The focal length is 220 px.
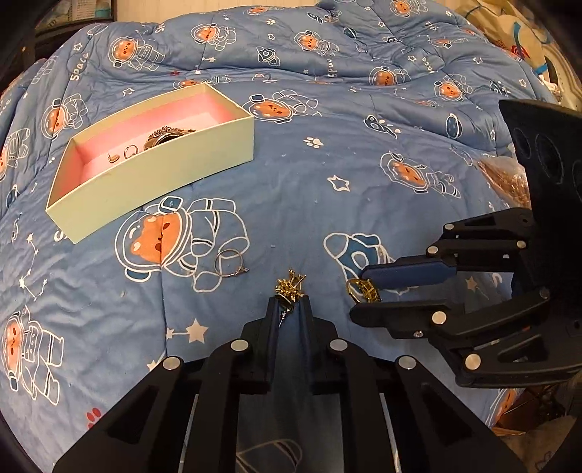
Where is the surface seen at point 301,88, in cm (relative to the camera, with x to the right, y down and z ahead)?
(1.8, -24.7, 29.0)

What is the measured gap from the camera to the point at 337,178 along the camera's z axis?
191 millimetres

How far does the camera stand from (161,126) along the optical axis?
0.23 m

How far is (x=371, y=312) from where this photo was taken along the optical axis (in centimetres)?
10.6

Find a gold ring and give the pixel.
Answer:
[359, 289]

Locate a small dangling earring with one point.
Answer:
[283,314]

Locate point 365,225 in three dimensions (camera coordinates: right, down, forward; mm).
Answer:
(57, -15, 162)

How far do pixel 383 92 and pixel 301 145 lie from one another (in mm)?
351

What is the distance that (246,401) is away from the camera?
3.51 inches

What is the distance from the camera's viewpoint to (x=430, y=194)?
8.01 inches

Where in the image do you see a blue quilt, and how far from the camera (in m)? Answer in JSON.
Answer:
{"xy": [327, 175], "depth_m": 0.193}

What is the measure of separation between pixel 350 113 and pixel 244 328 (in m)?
0.32

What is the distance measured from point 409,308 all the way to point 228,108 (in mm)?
235

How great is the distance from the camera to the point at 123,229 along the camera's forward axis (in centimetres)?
14.2

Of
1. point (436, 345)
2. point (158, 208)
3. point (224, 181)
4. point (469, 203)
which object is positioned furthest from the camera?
point (469, 203)

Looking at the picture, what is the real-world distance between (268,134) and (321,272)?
172mm

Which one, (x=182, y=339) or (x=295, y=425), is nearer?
(x=295, y=425)

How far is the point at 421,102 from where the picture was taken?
0.32m

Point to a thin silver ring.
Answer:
(229, 265)

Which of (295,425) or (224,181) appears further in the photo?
(224,181)

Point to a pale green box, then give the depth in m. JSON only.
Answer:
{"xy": [152, 170], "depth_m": 0.145}

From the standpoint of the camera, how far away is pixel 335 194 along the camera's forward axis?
0.586 feet

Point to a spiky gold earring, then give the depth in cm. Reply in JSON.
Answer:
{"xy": [290, 288], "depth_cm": 12.8}
